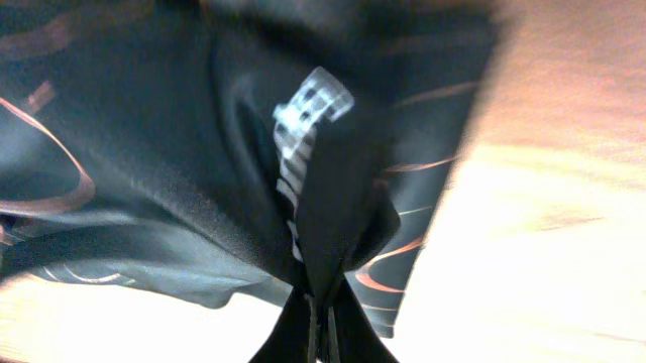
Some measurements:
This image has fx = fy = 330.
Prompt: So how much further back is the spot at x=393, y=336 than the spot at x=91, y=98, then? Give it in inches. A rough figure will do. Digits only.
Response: 2

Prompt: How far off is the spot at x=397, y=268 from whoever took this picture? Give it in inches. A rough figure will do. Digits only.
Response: 6

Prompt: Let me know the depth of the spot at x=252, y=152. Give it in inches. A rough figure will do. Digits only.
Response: 5

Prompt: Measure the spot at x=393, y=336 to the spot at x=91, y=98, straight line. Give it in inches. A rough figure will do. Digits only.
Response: 7

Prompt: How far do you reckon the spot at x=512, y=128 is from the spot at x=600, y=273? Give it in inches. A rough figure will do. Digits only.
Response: 3

